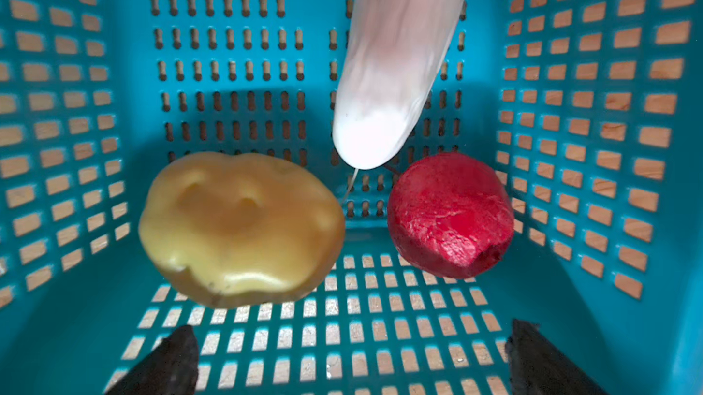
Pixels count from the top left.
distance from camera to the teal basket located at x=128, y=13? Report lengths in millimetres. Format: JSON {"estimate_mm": 164}
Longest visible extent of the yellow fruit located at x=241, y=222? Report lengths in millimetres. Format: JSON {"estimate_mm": 89}
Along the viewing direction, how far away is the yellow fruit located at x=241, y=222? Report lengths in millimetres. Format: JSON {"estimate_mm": 138}
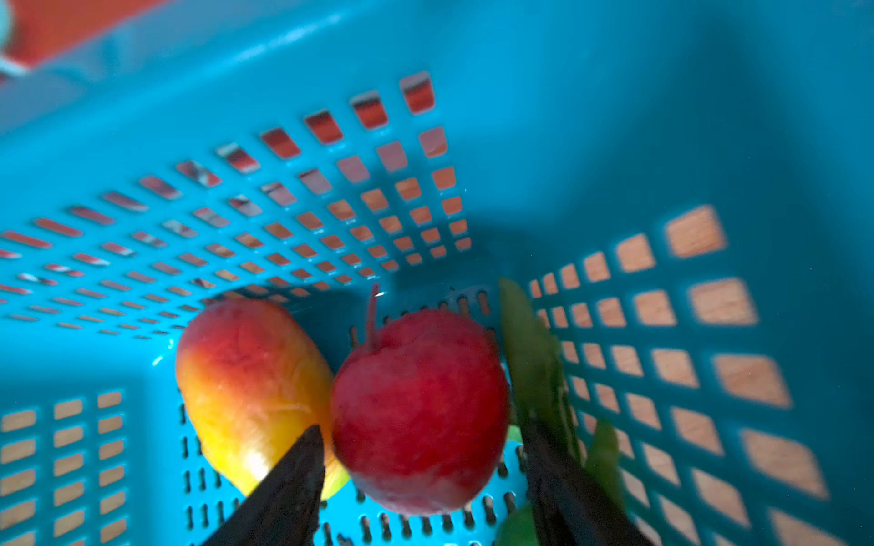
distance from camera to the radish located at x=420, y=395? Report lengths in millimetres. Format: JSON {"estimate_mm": 91}
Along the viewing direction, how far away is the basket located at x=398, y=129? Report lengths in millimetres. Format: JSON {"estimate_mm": 68}
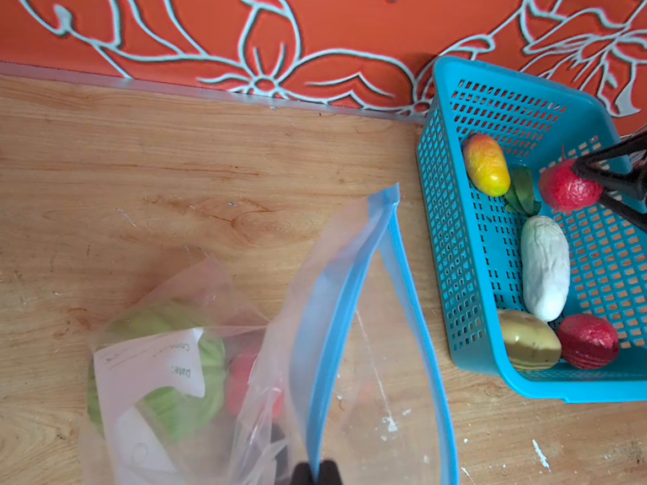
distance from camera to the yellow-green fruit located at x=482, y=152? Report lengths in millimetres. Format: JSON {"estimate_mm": 479}
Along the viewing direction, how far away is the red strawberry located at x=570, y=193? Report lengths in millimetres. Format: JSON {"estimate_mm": 396}
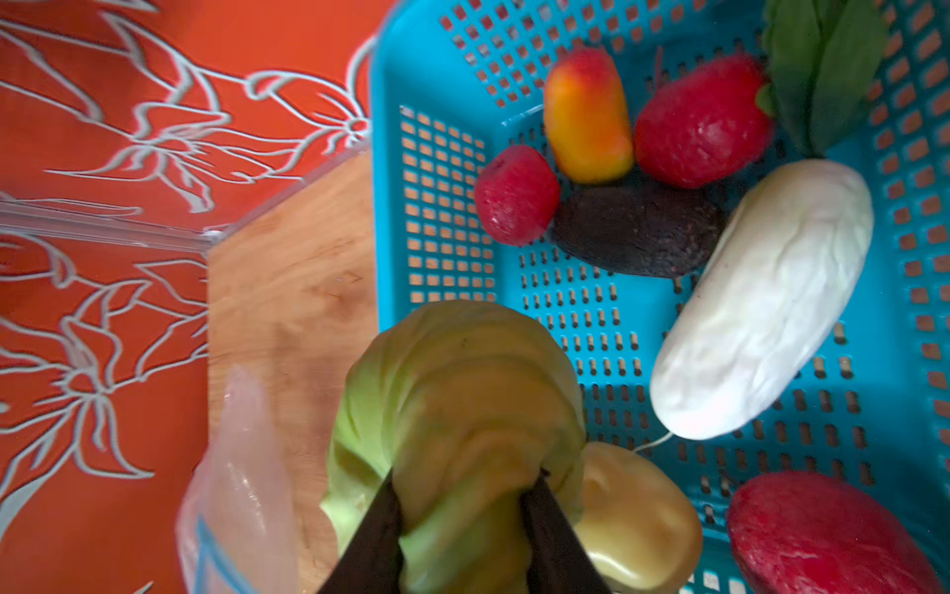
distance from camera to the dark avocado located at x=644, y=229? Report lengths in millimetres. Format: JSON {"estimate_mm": 172}
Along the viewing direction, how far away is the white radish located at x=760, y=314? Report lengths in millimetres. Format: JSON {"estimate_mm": 142}
